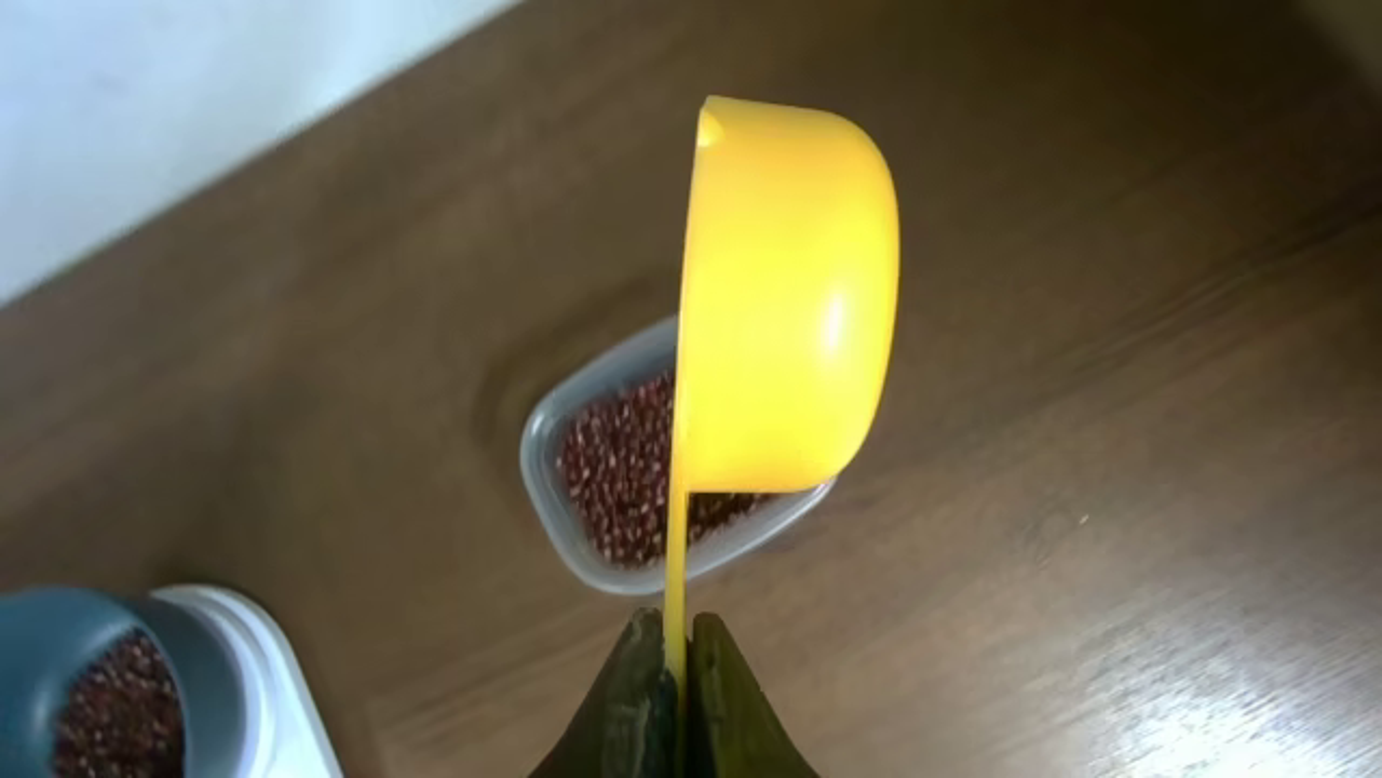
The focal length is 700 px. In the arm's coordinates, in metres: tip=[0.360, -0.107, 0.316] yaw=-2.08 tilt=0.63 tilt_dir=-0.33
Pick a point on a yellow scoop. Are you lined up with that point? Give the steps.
Yellow scoop: at (789, 269)
Going straight down, the gripper lands at: (758, 550)
Error right in the picture ≈ 0.015 m
Error up in the picture ≈ 0.051 m
Picture right, in the arm's axes = (cos(yaw), sin(yaw)) = (cos(-2.08), sin(-2.08)) = (-0.487, -0.873)
Picture up, in the arm's axes = (-sin(yaw), cos(yaw)) = (0.873, -0.487)
Move = error right × picture right + error up × picture up = 0.015 × (-0.487, -0.873) + 0.051 × (0.873, -0.487) = (0.037, -0.038) m
Goal = tip + move = (0.360, -0.107) + (0.037, -0.038) = (0.397, -0.145) m
Length of the move = √(0.037² + (-0.038)²) = 0.053 m
Lined up (within 0.02 m)? 0.053 ≥ 0.02, so no
